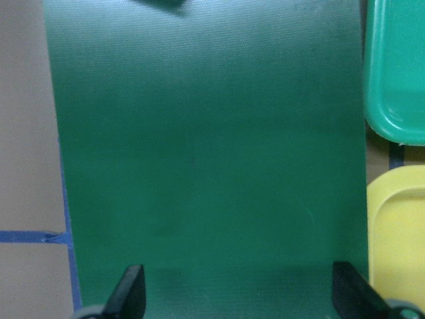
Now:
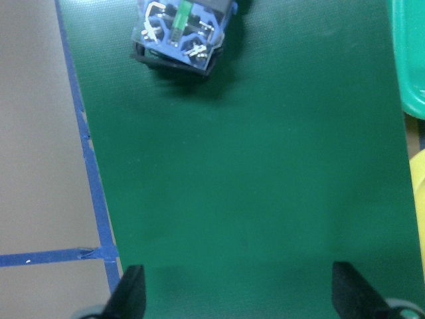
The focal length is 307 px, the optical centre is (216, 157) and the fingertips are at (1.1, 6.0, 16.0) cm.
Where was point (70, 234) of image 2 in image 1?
[36, 217]
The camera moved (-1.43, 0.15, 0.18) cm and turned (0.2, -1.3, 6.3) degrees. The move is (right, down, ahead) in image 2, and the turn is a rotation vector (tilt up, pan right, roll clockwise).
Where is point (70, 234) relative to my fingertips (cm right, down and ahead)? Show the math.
Match in image 1: (36, 217)
Lens distortion: small
Corrected for the turn = (36, 217) rotated by (-0.2, 1.3, -6.3) degrees = (53, 236)
Parallax in x = 53 - 70 = -17 px
Pixels from centre = 53 - 216 = -163 px
Depth = (focal length · move right - pixels from centre · move ahead) / parallax = (307 · (-1.43) - (-163) · 0.18) / (-17) = (-439.01 - (-29.34)) / (-17) = -409.67 / (-17) = 24.1 cm
Right of the camera = (x - centre x) · depth / focal length = (70 - 216) · 24.1 / 307 = -11.5 cm
Down from the camera = (y - centre y) · depth / focal length = (234 - 157) · 24.1 / 307 = 6.0 cm
Offset = (right, down, depth) - fingertips = (-11.5, 6.0, 24.1) - (1.1, 6.0, 16.0) = (-12.6, 0.0, 8.1) cm
Between the fingers? no
